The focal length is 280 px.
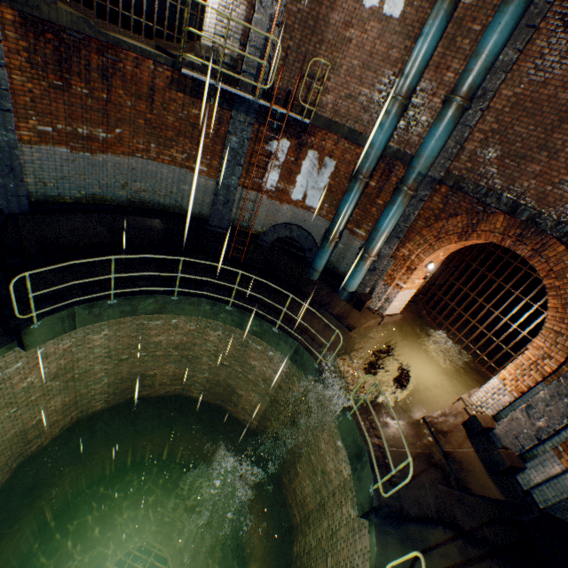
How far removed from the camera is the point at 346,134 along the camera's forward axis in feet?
26.9

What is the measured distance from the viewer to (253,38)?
7.14 metres

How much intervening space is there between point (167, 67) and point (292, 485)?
12.4 metres

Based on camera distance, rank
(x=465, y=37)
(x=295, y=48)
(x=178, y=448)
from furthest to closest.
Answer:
(x=178, y=448)
(x=295, y=48)
(x=465, y=37)

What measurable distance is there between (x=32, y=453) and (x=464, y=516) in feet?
35.3

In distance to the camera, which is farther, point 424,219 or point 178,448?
point 178,448

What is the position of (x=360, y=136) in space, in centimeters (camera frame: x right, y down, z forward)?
(219, -422, 812)

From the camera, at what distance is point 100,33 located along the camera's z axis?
20.4 feet

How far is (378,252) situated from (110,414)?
34.6ft

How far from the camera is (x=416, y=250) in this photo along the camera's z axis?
8.30m

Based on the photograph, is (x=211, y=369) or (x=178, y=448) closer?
(x=211, y=369)

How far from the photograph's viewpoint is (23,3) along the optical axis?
538 centimetres

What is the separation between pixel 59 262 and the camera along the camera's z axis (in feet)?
23.0

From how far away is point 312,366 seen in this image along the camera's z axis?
293 inches

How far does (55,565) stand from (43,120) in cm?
1464

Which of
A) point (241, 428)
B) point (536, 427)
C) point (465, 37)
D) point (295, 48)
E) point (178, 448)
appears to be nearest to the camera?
point (536, 427)

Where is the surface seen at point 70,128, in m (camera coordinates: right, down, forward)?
(-5.26, -3.84, 7.00)

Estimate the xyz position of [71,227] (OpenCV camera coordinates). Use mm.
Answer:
(-5853, -1552, 7820)

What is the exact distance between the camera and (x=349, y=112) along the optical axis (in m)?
8.03

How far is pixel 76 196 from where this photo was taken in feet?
26.2

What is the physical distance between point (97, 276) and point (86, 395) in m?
4.02

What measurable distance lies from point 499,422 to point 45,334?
1017 cm

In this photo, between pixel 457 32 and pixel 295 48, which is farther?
pixel 295 48
